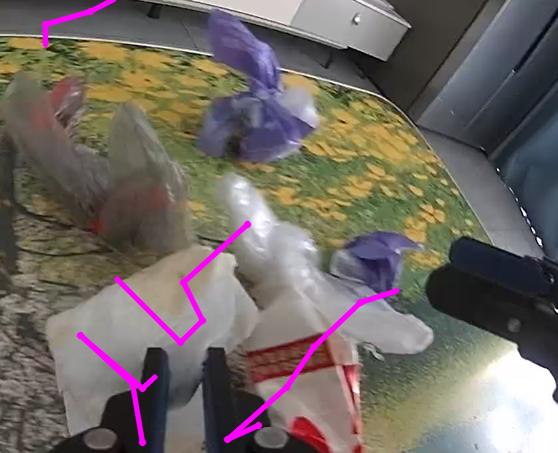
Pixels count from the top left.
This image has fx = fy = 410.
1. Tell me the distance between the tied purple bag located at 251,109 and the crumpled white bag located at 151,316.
About 13.5 cm.
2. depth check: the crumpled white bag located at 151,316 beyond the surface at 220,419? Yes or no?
yes
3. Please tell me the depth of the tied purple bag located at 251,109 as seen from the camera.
21.9 cm.
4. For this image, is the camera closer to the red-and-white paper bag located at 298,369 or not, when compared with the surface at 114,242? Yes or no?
yes
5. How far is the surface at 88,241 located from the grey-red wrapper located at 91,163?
They're about 3.5 cm apart.
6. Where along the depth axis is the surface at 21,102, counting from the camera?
14.3 cm from the camera.
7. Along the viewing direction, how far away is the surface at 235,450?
7.6 cm, roughly.
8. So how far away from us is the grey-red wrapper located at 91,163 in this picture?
The depth is 14.7 cm.
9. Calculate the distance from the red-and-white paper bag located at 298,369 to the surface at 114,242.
Estimated: 9.2 cm.
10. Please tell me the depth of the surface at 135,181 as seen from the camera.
Looks like 14.5 cm.
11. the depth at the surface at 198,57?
About 30.6 cm.
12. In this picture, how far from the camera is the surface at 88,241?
The depth is 16.0 cm.
